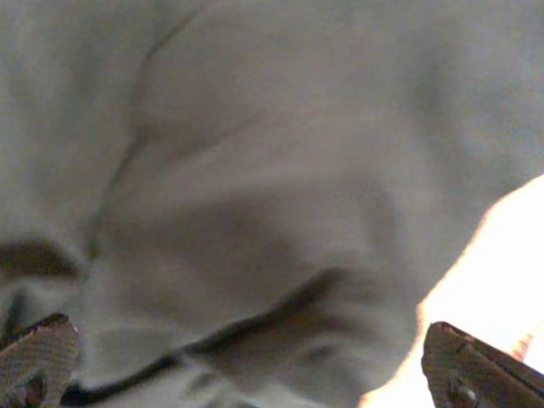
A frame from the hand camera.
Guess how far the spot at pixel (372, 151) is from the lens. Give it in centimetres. In this image, the depth of the spot at pixel (372, 151) is roughly 15 centimetres.
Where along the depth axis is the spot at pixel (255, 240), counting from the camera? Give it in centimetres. The camera sees the spot at pixel (255, 240) at a depth of 14 centimetres.
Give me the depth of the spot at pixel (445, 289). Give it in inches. The camera sees the spot at pixel (445, 289) at a depth of 7 inches.
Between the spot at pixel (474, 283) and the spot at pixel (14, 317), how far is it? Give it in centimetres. The spot at pixel (14, 317) and the spot at pixel (474, 283) sit about 19 centimetres from each other.
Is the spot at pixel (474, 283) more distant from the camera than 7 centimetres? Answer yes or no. Yes.
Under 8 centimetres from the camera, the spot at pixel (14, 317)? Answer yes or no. No.
